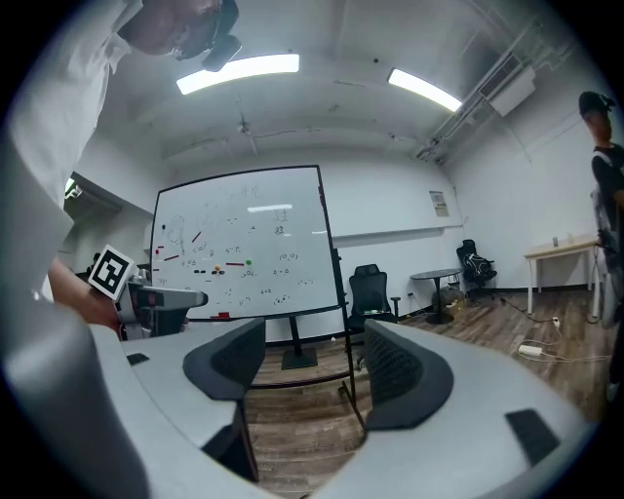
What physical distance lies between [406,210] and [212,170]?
11.536ft

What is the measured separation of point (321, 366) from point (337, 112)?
3499mm

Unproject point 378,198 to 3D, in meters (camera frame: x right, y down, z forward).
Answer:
(1.087, -0.828, 2.283)

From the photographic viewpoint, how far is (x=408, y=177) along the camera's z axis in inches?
95.31

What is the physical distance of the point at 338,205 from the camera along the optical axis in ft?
7.242

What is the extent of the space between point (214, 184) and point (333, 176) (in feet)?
6.267

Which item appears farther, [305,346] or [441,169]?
[441,169]

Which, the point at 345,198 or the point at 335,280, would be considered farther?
the point at 345,198

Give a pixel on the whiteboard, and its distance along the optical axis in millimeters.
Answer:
[244, 244], 792 millimeters

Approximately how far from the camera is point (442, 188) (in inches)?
98.75

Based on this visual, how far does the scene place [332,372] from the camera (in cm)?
122.9

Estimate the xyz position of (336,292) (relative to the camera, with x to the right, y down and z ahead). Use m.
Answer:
(0.130, 0.255, 0.804)

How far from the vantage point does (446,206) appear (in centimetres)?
243.9

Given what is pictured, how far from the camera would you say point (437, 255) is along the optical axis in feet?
7.519

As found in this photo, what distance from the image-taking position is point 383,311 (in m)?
1.704

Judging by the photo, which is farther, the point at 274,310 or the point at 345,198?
the point at 345,198

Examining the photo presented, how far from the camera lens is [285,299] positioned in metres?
0.766

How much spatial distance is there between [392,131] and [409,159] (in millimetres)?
784
